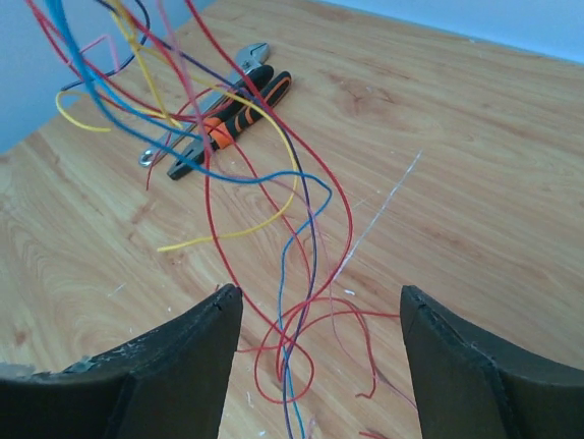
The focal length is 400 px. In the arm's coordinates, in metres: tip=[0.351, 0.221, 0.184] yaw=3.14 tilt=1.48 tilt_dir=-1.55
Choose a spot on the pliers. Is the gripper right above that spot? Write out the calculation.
Pliers: pixel (229, 119)
Going straight down, the gripper lands at: (365, 401)
Offset right in the image: about -0.141 m
Offset up in the image: about 0.324 m
Image right, in the arm's axes = (cos(yaw), sin(yaw)) = (cos(3.14), sin(3.14)) = (-1.000, 0.002)
Image up, in the arm's axes = (-sin(yaw), cos(yaw)) = (-0.002, -1.000)
Move = offset right * image right + offset up * image up = -0.141 * (-1.000, 0.002) + 0.324 * (-0.002, -1.000) = (0.140, -0.324) m
Target = tip + move = (0.351, 0.221) + (0.140, -0.324) = (0.491, -0.103) m
Distance to move = sqrt(0.140^2 + (-0.324)^2) = 0.353 m
Lined up (within 0.02 m)? 0.353 >= 0.02, so no
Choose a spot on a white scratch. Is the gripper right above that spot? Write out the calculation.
White scratch: pixel (417, 158)
Going straight down, the gripper lands at: (365, 401)
Offset right in the image: about 0.069 m
Offset up in the image: about 0.230 m
Image right, in the arm's axes = (cos(yaw), sin(yaw)) = (cos(3.14), sin(3.14)) = (-1.000, 0.002)
Image up, in the arm's axes = (-sin(yaw), cos(yaw)) = (-0.002, -1.000)
Move = offset right * image right + offset up * image up = 0.069 * (-1.000, 0.002) + 0.230 * (-0.002, -1.000) = (-0.069, -0.230) m
Target = tip + move = (0.351, 0.221) + (-0.069, -0.230) = (0.282, -0.009) m
Distance to move = sqrt((-0.069)^2 + (-0.230)^2) = 0.240 m
Lined up (within 0.02 m)? 0.240 >= 0.02, so no
